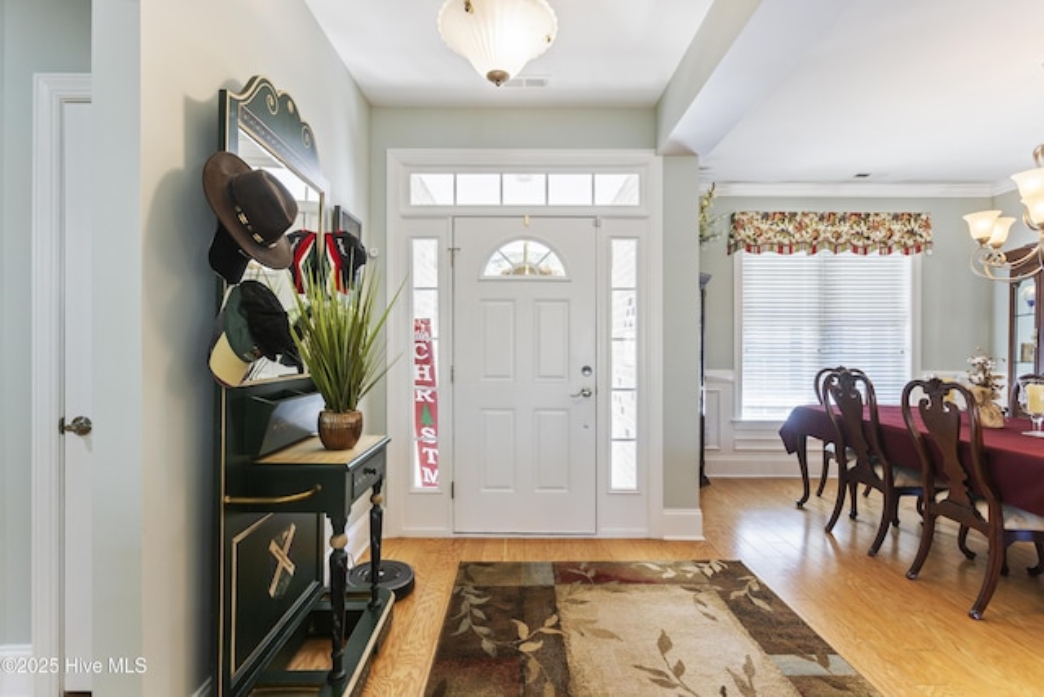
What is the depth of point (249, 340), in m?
1.589
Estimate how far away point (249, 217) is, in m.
1.494
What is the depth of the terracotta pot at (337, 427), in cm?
185.8
